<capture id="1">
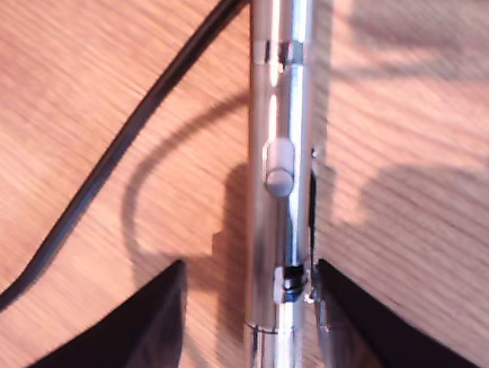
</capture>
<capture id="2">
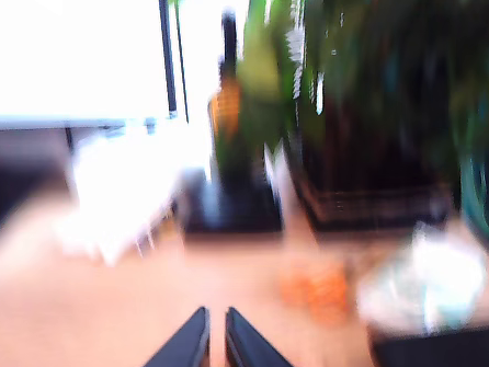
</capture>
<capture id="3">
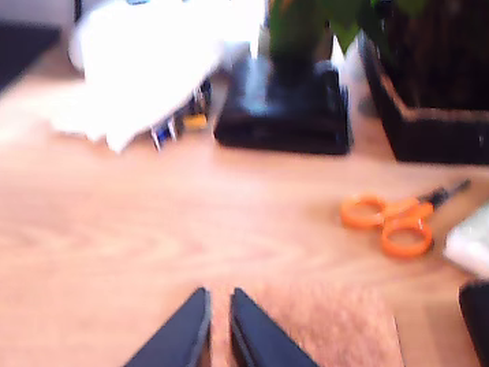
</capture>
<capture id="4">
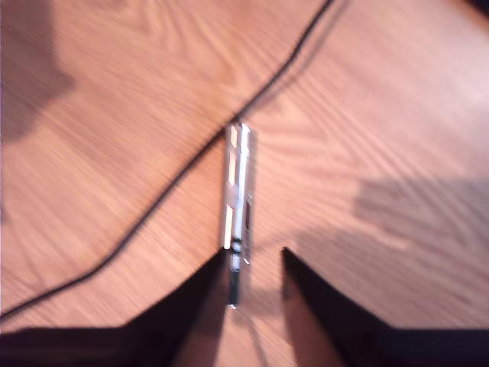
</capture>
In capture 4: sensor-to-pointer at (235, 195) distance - 21.0 cm
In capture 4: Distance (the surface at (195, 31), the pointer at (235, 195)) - 12.2 cm
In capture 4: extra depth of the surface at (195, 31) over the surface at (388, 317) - 3.9 cm
